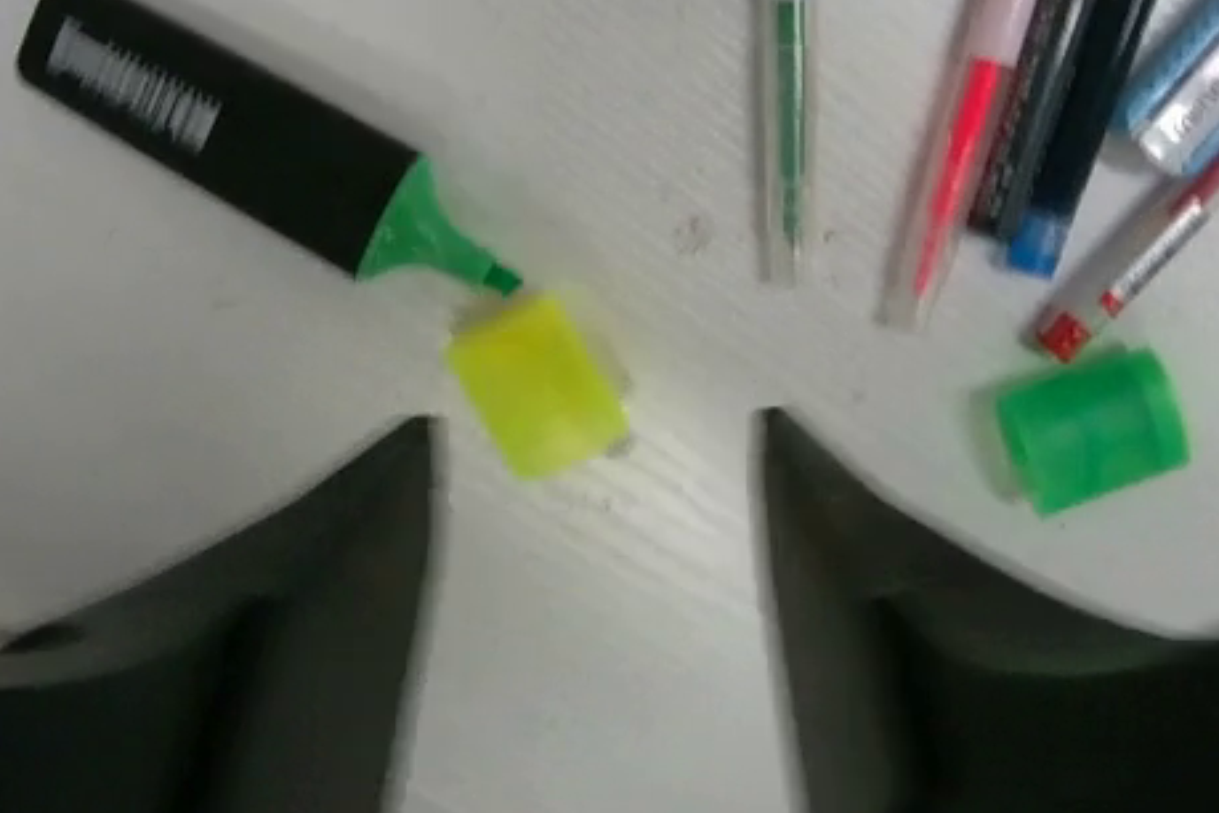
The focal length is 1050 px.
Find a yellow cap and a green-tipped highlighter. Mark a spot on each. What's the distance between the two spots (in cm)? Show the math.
Yellow cap: pixel (527, 367), depth ≈ 20.4 cm
Green-tipped highlighter: pixel (320, 176), depth ≈ 18.7 cm
Offset across the image ≈ 5.0 cm
Depth offset = 20.4 − 18.7 = 1.7 cm
Distance = √(offset across the image² + depth offset²) = √(5.0² + 1.7²) = 5.3 cm
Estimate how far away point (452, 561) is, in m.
0.224
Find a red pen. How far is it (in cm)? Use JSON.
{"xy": [1156, 229], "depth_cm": 19.6}
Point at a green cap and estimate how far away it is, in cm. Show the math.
Pixel: (1092, 429)
Edge pixels: (1009, 458), (1174, 398)
Span in the image = √((1174 − 1009)² + (458 − 398)²) = 176 px
Actual span ≈ 3.2 cm
Distance = focal length × actual span / span in the image = 1050 × 3.2 / 176 = 19.1 cm
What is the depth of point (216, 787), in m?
0.068
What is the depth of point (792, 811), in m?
0.239
